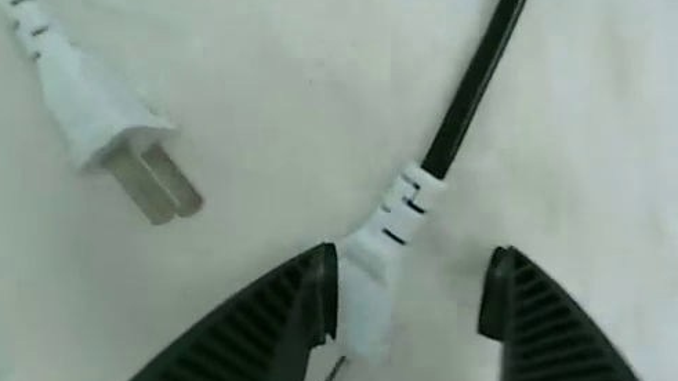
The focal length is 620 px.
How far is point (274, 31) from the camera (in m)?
0.117
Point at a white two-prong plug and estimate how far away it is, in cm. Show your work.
Location: (112, 134)
Edges: (65, 136), (119, 80)
Size in the image = √((119 − 65)² + (136 − 80)²) = 78 px
Physical size ≈ 1.5 cm
Distance = focal length × physical size / size in the image = 620 × 1.5 / 78 = 11.9 cm
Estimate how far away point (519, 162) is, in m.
0.117
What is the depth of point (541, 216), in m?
0.119
